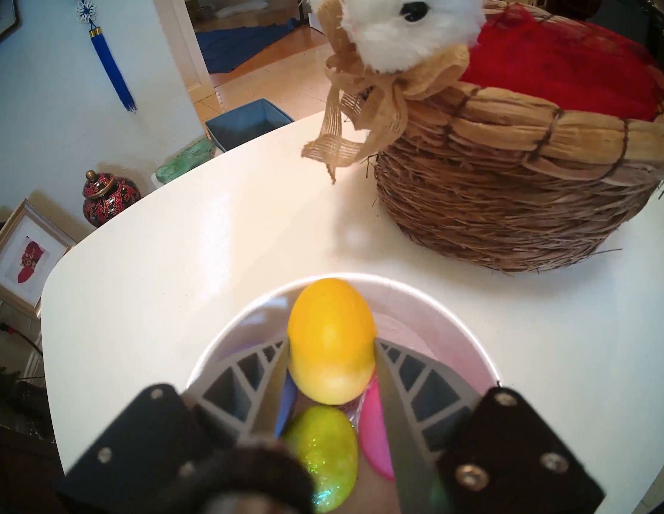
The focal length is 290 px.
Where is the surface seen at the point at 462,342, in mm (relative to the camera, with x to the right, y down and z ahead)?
(57, 37, 121)

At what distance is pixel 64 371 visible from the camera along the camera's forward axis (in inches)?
7.15

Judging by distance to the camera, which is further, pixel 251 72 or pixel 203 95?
pixel 251 72

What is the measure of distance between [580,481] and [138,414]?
103 millimetres

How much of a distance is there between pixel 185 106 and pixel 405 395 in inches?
56.93

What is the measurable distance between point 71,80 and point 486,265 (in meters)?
1.33

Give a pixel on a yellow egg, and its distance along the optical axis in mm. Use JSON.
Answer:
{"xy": [332, 338], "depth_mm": 113}

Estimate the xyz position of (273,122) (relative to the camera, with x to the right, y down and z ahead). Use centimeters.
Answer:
(-29.1, -67.5, 142.0)

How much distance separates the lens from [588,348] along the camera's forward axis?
0.514 ft

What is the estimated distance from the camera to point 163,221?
0.859 ft

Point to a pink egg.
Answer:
(377, 434)

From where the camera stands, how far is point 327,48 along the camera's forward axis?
273.3cm

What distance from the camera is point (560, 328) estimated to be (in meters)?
0.17

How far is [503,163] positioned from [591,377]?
14.2 centimetres

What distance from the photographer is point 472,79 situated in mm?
153

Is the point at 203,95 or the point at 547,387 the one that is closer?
the point at 547,387

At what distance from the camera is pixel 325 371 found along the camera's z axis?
111mm

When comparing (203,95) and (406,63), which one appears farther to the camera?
(203,95)

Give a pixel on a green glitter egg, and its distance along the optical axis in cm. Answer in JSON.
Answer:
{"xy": [323, 459], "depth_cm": 10.0}

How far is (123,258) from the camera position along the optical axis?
24.1 centimetres
